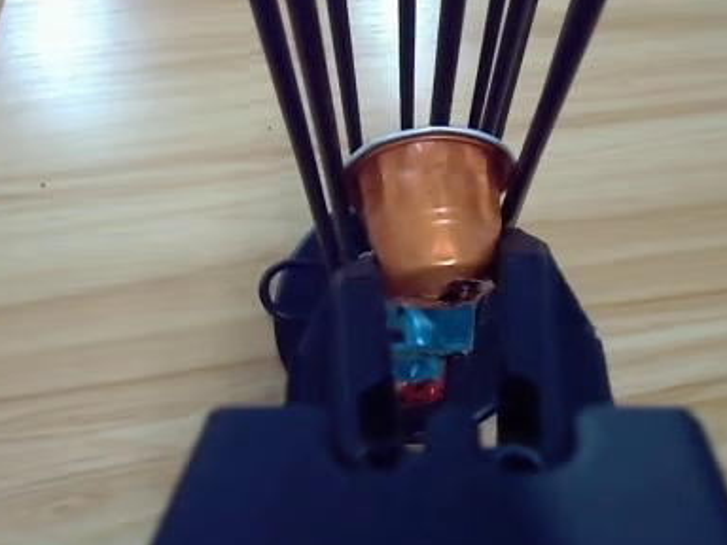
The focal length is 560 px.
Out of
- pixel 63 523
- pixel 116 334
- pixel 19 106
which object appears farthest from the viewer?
pixel 19 106

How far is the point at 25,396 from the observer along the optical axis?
0.239 meters

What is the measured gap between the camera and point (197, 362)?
24.0 centimetres

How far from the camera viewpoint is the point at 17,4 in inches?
12.44

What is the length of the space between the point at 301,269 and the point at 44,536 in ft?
0.435

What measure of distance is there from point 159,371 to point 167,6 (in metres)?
0.194

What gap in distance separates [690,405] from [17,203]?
0.304 meters

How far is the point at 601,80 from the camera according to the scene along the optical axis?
0.923 feet

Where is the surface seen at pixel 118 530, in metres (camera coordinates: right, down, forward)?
(-0.088, 0.094, 0.218)

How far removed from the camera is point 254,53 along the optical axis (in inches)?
11.72

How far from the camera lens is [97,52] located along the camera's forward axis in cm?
30.2

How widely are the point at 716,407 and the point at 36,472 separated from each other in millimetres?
269

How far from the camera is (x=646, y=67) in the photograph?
0.283 meters

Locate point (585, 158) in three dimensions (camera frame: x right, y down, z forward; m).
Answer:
(0.109, -0.057, 0.265)

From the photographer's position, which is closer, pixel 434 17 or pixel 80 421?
pixel 80 421

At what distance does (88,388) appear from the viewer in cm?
23.9

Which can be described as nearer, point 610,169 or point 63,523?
point 63,523

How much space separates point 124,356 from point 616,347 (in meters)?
0.204

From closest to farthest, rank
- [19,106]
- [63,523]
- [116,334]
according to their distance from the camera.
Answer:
[63,523] < [116,334] < [19,106]

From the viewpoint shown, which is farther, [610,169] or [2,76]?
[2,76]

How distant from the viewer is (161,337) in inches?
9.63

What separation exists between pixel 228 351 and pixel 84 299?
2.54 inches

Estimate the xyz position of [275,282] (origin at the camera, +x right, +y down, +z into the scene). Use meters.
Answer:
(-0.037, 0.005, 0.250)
